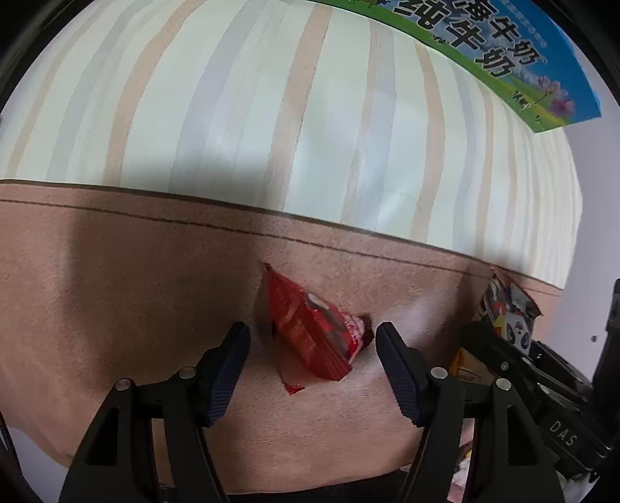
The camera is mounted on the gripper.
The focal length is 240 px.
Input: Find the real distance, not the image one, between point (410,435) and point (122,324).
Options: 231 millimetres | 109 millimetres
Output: 231 millimetres
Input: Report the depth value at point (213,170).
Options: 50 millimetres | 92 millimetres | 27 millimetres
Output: 92 millimetres
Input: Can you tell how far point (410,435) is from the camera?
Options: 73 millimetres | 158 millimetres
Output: 158 millimetres
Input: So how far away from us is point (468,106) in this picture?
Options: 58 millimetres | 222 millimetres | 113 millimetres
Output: 113 millimetres
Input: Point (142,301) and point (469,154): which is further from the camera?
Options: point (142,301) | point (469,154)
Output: point (469,154)
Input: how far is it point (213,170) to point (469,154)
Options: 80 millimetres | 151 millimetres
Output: 151 millimetres
